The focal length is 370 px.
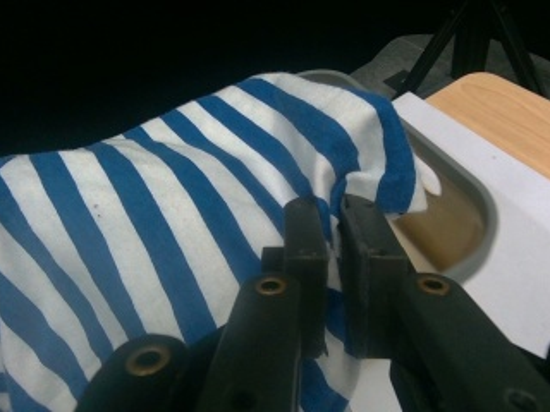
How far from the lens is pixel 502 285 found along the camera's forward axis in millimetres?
236

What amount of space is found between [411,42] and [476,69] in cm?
25.9

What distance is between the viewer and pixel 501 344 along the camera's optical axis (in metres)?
0.053

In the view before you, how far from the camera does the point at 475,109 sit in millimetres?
365

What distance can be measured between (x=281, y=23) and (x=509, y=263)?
913 millimetres

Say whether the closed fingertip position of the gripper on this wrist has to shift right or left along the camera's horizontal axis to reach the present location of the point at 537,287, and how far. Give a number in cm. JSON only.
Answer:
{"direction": "right", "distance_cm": 15.3}

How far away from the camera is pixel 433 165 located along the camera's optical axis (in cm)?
21.0

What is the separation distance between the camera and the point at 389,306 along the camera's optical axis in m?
0.074

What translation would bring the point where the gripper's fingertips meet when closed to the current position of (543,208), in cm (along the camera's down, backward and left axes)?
(-0.5, -14.9, -18.1)

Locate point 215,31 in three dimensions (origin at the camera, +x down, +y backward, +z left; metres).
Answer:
(-0.425, -0.916, 0.143)

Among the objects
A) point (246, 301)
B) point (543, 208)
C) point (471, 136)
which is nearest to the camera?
point (246, 301)

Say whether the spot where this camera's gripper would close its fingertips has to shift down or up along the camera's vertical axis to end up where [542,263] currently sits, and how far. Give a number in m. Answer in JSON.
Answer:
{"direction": "down", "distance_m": 0.032}

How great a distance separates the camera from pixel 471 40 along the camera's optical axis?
116.3 centimetres

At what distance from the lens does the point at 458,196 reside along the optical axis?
0.201 m

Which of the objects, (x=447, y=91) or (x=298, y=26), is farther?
(x=298, y=26)

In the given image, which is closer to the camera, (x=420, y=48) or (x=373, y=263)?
(x=373, y=263)

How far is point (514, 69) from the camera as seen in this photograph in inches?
43.18

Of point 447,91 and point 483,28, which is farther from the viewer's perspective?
point 483,28

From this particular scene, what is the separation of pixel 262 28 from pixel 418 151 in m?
0.866

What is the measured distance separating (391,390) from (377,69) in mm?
1275

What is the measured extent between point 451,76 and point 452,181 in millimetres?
1320

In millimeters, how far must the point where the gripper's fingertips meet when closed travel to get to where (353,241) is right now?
29

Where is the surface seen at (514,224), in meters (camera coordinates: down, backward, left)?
(0.013, -0.259, -0.173)

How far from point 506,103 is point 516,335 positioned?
24.5cm

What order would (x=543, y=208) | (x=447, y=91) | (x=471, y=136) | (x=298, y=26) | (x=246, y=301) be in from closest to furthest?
(x=246, y=301) → (x=543, y=208) → (x=471, y=136) → (x=447, y=91) → (x=298, y=26)

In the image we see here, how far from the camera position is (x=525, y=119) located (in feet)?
1.115

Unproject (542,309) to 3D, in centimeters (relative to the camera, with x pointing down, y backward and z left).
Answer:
(6.4, -22.1, -16.5)
